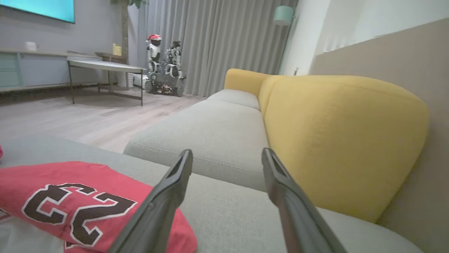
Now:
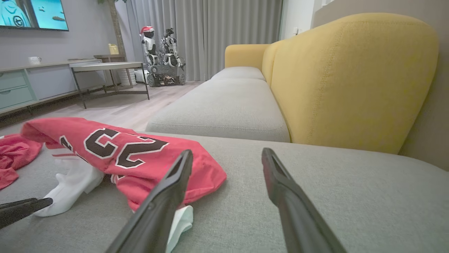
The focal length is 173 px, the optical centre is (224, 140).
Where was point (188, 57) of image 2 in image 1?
[190, 71]
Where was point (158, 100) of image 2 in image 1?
[151, 108]
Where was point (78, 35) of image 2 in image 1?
[83, 30]
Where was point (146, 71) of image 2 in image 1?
[145, 76]
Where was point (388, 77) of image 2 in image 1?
[378, 145]
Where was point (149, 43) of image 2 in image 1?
[154, 51]
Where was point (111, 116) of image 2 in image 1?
[97, 117]
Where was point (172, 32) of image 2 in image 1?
[178, 45]
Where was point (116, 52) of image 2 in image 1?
[119, 53]
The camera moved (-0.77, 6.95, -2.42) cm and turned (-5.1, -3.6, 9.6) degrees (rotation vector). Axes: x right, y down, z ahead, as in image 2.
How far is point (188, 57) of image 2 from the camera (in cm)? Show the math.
Match in image 1: (190, 71)
Lens distortion: small
Without the rotation = (190, 71) rotated by (5.1, 3.6, -9.6) degrees = (187, 60)
Disparity in y = 60 - 57 = 3 px, too small to triangulate
Depth ~ 356.1 cm
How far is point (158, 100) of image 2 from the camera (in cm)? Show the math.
Match in image 1: (151, 108)
Lens distortion: small
Without the rotation = (151, 108) rotated by (5.1, 3.6, -9.6) degrees = (157, 105)
Disparity in y = 105 - 100 = 5 px, too small to triangulate
Depth ~ 226.8 cm
